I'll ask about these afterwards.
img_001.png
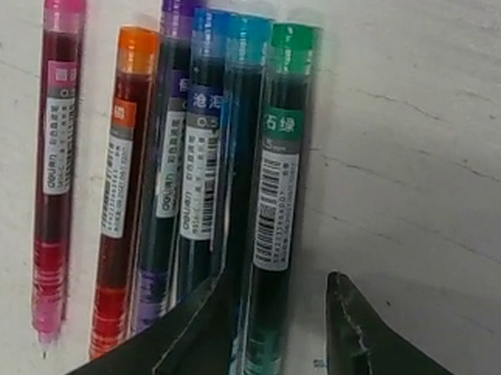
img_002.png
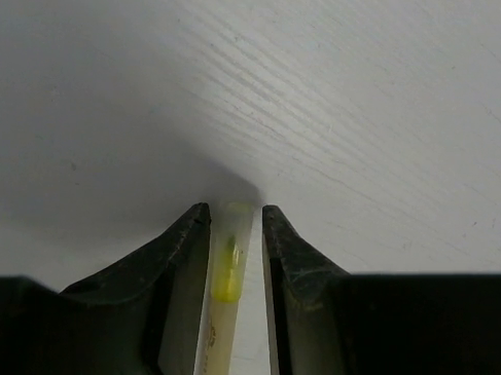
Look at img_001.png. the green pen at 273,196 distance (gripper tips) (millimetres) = 22
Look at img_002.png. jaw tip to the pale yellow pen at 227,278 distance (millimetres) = 29
